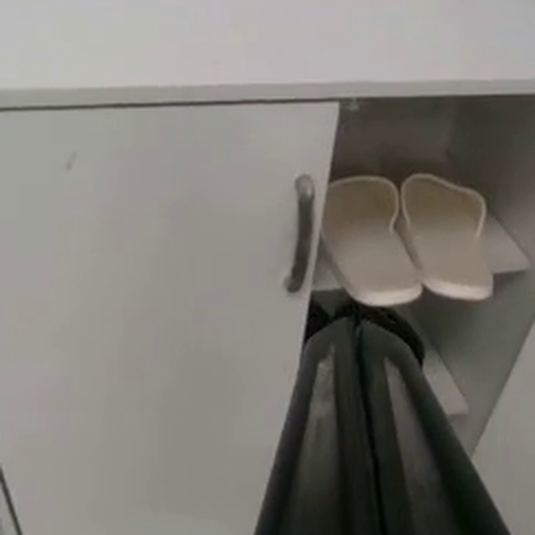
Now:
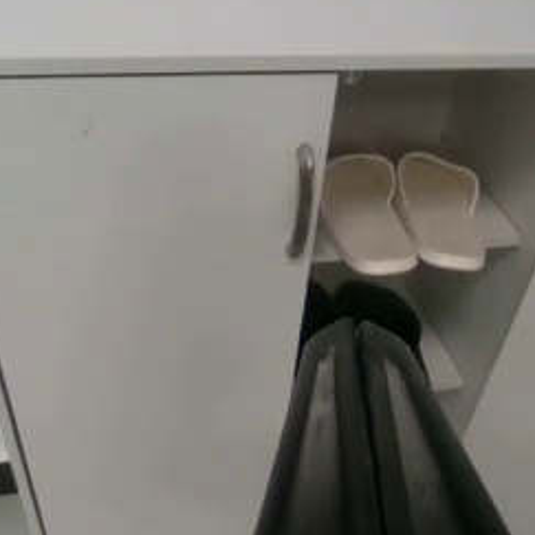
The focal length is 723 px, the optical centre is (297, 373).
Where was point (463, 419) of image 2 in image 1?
[469, 441]
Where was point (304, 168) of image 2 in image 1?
[303, 199]
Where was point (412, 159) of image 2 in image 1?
[416, 180]
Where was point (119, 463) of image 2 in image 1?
[110, 500]
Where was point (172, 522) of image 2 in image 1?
out of view
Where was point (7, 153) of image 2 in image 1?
out of view
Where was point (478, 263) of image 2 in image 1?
[486, 291]
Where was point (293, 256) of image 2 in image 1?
[292, 290]
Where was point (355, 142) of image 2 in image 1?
[354, 158]
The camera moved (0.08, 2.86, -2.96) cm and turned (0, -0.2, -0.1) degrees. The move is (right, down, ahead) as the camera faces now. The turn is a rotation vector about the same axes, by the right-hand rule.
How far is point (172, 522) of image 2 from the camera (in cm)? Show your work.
In image 1: out of view, so can't triangulate
Depth by eye ≈ 74.3 cm
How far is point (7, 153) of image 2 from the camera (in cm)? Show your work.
In image 1: out of view, so can't triangulate
Depth by eye ≈ 41.4 cm
